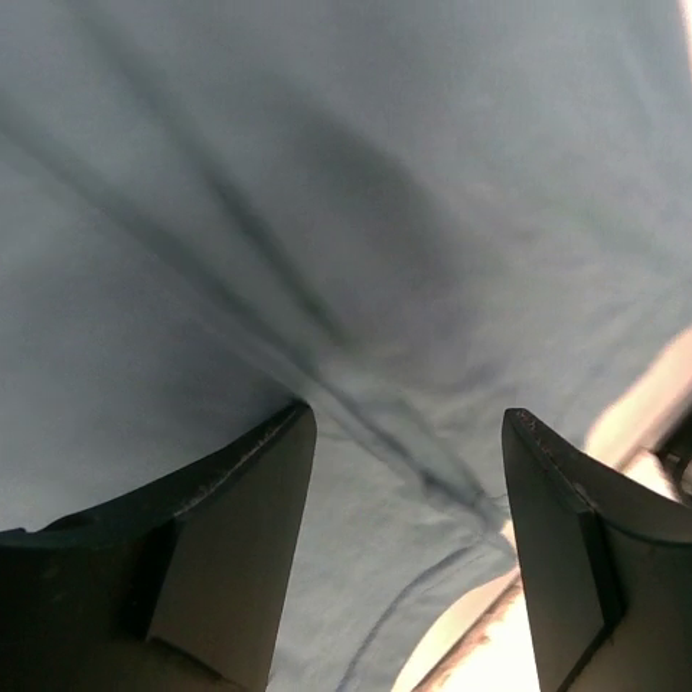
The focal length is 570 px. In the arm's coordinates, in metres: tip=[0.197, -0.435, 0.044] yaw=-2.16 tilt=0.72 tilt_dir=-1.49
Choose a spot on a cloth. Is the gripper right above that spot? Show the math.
Cloth: at (405, 216)
Spot straight below the gripper: (379, 395)
Gap right in the image: about 0.008 m
Gap up in the image: about 0.050 m
Image right, in the arm's axes = (cos(yaw), sin(yaw)) = (cos(-2.16), sin(-2.16)) = (-0.556, -0.831)
Image up, in the arm's axes = (-sin(yaw), cos(yaw)) = (0.831, -0.556)
Move = gap right * image right + gap up * image up = 0.008 * (-0.556, -0.831) + 0.050 * (0.831, -0.556) = (0.037, -0.034) m
Target = tip + move = (0.197, -0.435) + (0.037, -0.034) = (0.234, -0.469) m
Length of the move = sqrt(0.037^2 + (-0.034)^2) = 0.050 m
Lined up (within 0.02 m)? 0.050 >= 0.02, so no
